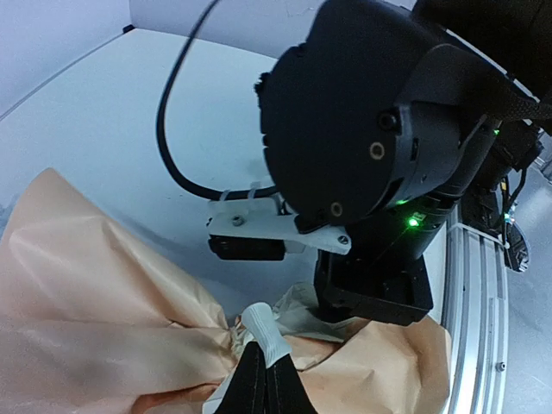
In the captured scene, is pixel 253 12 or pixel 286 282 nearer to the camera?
pixel 286 282

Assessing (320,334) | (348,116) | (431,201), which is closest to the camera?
(348,116)

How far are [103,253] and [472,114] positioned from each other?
20.6 cm

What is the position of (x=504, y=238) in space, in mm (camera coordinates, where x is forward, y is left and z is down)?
(312, -323, 51)

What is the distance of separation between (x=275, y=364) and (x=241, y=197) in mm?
126

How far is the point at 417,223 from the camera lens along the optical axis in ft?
0.447

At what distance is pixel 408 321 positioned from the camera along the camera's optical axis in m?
0.146

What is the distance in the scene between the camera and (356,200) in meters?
0.076

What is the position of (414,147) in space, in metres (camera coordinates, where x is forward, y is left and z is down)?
(0.068, -0.037, -0.014)

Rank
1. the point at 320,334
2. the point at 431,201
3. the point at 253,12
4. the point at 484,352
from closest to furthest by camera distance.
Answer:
the point at 431,201, the point at 320,334, the point at 484,352, the point at 253,12

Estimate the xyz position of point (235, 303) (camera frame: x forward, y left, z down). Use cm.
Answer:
(24.9, 3.0, 9.0)

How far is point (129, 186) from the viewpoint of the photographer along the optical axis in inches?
12.03

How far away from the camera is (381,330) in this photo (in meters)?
0.199

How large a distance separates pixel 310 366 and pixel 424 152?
157mm

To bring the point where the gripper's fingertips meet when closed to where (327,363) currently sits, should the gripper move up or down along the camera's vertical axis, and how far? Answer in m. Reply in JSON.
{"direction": "down", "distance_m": 0.053}

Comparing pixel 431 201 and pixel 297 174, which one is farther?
pixel 431 201

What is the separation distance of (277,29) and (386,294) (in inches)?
20.80

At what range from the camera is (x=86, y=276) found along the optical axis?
15.6cm

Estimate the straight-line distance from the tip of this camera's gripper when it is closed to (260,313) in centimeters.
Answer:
1.4

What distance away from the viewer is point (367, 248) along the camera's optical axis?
0.158 meters

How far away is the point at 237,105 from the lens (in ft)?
1.365

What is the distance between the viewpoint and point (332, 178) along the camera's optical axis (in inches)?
3.11

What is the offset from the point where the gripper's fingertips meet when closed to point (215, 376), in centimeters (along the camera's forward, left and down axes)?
(7.4, 3.6, 6.3)

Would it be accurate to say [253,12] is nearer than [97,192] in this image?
No

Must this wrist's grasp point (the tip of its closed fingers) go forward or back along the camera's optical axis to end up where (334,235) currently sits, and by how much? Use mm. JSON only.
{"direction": "forward", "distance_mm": 66}

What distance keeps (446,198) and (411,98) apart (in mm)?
89

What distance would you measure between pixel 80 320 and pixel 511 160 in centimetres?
47.9
